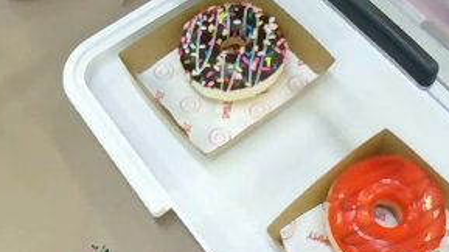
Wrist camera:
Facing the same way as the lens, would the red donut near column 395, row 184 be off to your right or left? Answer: right
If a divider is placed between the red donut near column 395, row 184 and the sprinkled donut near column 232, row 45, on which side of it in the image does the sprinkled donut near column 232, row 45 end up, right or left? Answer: left
